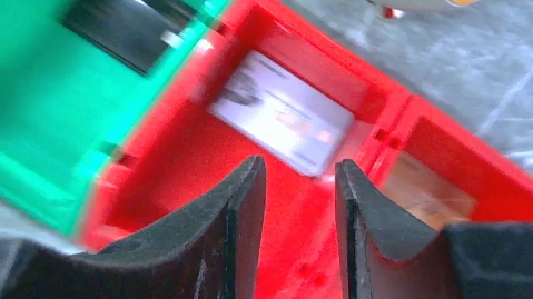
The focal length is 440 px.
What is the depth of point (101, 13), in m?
0.300
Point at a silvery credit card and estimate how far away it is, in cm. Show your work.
Location: (280, 111)
Endpoints: (230, 79), (336, 150)
Size in pixels = √((336 − 230)² + (150 − 79)²) = 128 px
True size ≈ 9.2 cm
Depth = focal length × true size / size in pixels = 440 × 9.2 / 128 = 31.6 cm
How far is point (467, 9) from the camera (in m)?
0.381
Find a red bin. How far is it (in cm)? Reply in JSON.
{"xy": [176, 185], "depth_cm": 29.9}
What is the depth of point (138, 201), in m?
0.287
